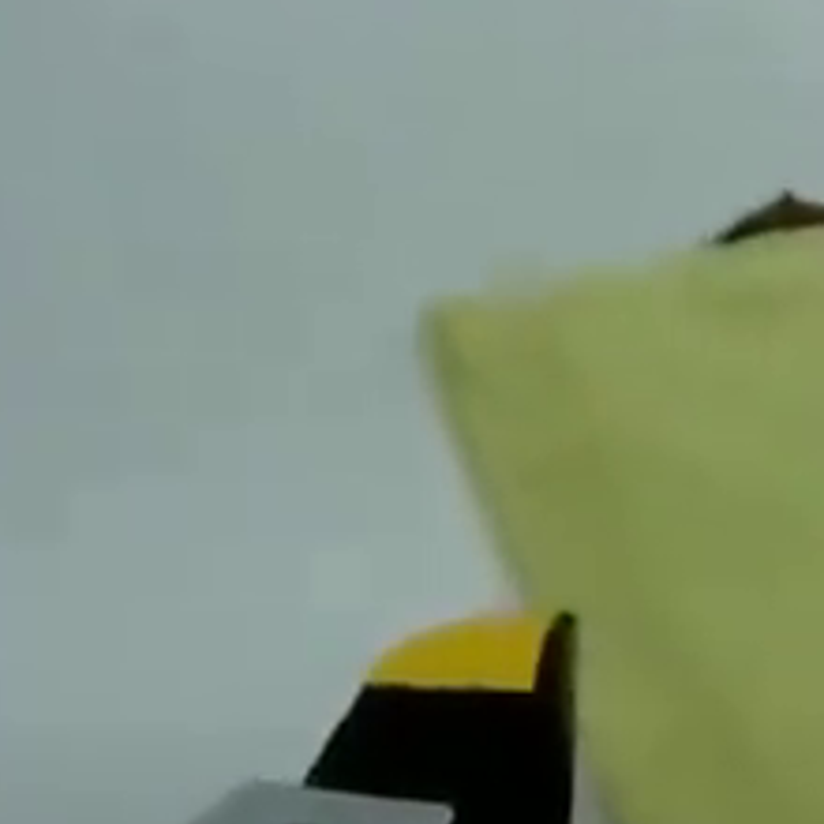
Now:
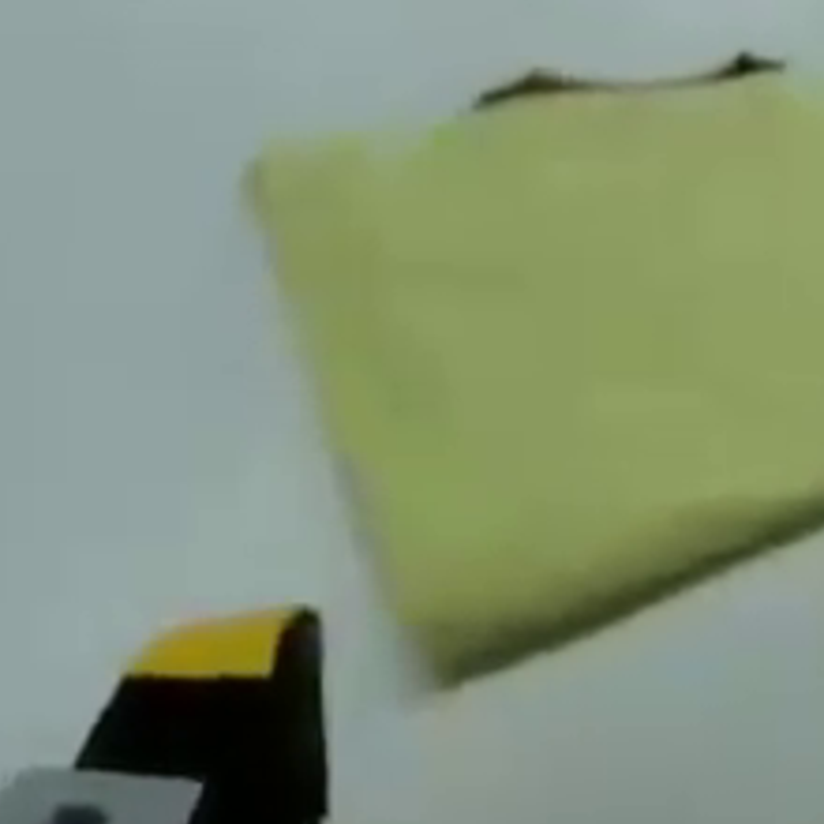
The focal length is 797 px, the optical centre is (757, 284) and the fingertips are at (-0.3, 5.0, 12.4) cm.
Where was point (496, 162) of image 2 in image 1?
[751, 330]
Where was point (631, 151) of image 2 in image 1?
out of view
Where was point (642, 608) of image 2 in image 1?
out of view
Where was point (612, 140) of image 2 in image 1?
out of view
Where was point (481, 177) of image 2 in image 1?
[736, 354]
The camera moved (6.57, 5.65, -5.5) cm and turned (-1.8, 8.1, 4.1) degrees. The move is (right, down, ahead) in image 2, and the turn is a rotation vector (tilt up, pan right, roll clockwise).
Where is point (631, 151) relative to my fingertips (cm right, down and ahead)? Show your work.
In image 1: out of view, so can't triangulate
Depth: about 33.0 cm
Right of the camera = (x - centre x) * depth / focal length = (631 - 757) * 33.0 / 797 = -5.2 cm
Down from the camera = (y - centre y) * depth / focal length = (151 - 284) * 33.0 / 797 = -5.5 cm
Offset = (right, down, depth) - fingertips = (-5.2, -5.5, 33.0) - (-0.3, 5.0, 12.4) = (-4.9, -10.5, 20.6) cm
Would closing now pinch that exact spot? no
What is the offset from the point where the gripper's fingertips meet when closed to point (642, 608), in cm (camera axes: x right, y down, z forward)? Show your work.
In image 1: out of view, so can't triangulate
Depth: about 20.5 cm
Right of the camera: about -3.2 cm
Down from the camera: about 8.9 cm
Offset = (right, down, depth) - fingertips = (-3.2, 8.9, 20.5) - (-0.3, 5.0, 12.4) = (-2.9, 3.9, 8.1) cm
Would closing now pinch that exact spot? no
